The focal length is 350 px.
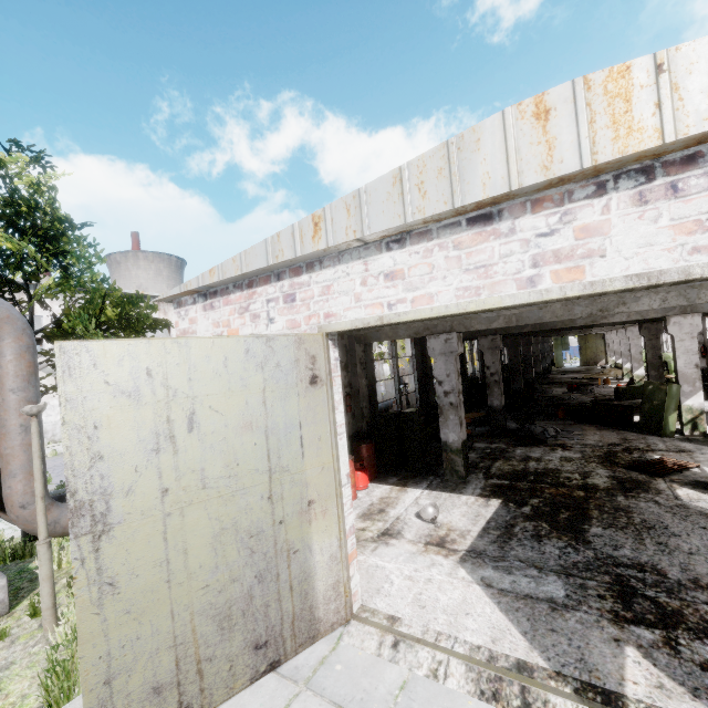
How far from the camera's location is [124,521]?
10.8 feet

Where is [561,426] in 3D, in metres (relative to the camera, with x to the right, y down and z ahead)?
(8.39, 2.93, 14.32)

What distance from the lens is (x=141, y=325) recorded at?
8922mm

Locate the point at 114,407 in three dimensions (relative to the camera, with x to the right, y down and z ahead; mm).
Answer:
(-2235, 501, 3303)

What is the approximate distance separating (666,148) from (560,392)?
24.3m

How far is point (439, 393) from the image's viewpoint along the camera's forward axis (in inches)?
379

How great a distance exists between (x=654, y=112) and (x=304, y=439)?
178 inches

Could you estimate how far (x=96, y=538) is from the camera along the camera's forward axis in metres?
3.16

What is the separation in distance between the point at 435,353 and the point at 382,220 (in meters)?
6.12

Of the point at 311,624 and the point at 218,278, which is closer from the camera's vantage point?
the point at 311,624

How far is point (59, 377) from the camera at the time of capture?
3.08 m

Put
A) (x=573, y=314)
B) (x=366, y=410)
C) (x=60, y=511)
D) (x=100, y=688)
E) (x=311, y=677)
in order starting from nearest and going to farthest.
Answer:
(x=100, y=688) → (x=311, y=677) → (x=60, y=511) → (x=573, y=314) → (x=366, y=410)

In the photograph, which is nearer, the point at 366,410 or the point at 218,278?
the point at 218,278

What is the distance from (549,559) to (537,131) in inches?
237

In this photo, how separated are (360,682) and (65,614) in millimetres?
4217

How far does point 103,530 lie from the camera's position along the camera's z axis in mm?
3191

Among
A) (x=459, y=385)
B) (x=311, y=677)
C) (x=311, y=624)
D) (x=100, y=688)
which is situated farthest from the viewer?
(x=459, y=385)

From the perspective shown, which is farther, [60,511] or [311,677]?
[60,511]

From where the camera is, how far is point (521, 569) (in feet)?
18.0

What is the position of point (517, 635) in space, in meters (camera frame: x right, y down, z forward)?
(1.96, 3.37, 4.24)

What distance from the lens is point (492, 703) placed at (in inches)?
140

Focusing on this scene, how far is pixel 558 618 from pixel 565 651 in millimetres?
503

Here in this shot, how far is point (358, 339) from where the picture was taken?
11.0 metres
